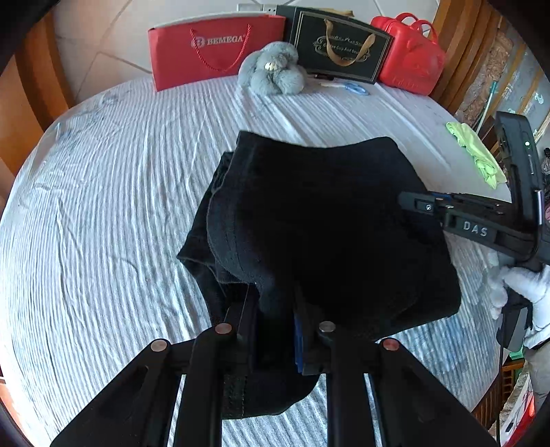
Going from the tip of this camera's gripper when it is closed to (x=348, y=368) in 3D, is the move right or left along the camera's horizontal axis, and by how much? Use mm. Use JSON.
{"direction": "right", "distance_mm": 24}

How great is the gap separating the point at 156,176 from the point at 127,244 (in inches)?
3.61

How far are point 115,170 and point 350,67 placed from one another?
1.775 feet

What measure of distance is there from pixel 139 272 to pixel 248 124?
24.1cm

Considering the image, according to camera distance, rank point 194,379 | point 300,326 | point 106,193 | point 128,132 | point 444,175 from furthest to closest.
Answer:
point 444,175
point 128,132
point 106,193
point 300,326
point 194,379

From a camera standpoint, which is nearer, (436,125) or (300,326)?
(300,326)

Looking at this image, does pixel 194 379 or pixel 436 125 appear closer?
pixel 194 379

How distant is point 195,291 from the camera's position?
0.178 meters

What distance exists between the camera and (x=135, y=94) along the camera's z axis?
1.042 ft

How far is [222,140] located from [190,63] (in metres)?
0.226

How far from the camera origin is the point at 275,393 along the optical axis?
81mm

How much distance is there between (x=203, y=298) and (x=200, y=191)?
116 millimetres

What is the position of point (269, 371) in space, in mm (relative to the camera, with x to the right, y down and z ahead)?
(-1, 64, 84)

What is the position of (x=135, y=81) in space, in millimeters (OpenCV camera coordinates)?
(-353, -392, 350)

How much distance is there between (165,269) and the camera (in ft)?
0.598

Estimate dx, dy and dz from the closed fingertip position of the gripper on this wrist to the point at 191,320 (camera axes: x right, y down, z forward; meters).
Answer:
(-0.071, 0.041, 0.036)

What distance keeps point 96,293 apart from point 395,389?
252mm

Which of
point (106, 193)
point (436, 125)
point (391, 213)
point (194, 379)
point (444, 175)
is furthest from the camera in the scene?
point (436, 125)

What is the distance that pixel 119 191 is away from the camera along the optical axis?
21.4 centimetres

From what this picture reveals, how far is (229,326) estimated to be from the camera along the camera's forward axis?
0.077 metres

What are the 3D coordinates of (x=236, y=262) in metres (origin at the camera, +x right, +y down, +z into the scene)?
(-0.018, 0.014, 0.106)

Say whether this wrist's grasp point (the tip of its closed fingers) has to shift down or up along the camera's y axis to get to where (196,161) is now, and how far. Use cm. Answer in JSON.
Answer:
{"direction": "up", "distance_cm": 12.5}

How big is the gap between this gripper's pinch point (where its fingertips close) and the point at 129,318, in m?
0.146

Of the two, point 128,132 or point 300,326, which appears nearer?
point 300,326

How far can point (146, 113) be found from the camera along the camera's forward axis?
0.926 feet

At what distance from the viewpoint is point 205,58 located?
11.38 inches

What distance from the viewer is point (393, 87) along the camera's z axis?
451 millimetres
